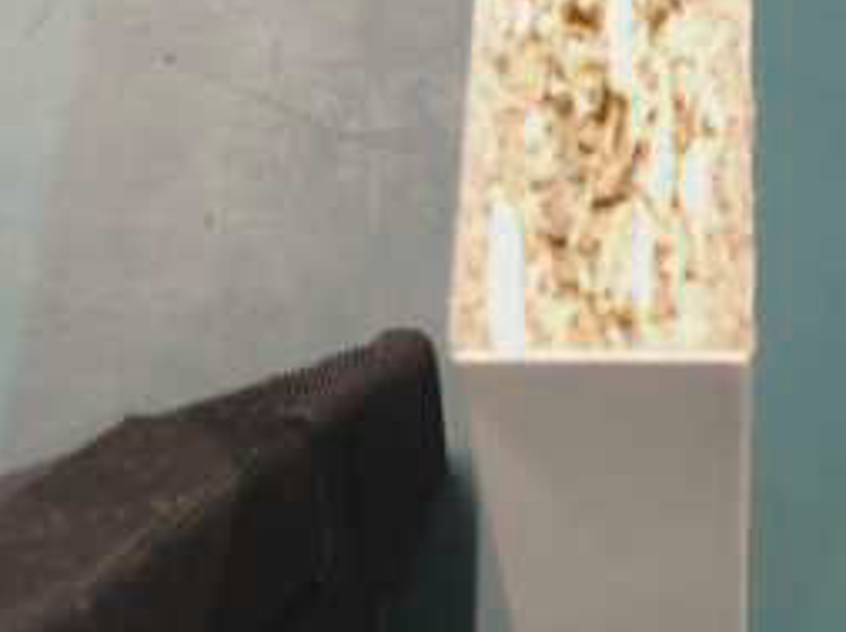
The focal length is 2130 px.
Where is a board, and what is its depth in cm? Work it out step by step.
Position in the image: (623, 208)
Endpoints: (463, 138), (754, 138)
Size in pixels = 754 − 463 = 291 px
Real size ≈ 1.6 cm
Distance from the camera = focal length × real size / size in pixels = 2130 × 1.6 / 291 = 11.7 cm
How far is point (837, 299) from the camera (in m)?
0.181
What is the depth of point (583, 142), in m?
0.120
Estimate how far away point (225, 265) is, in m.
0.182
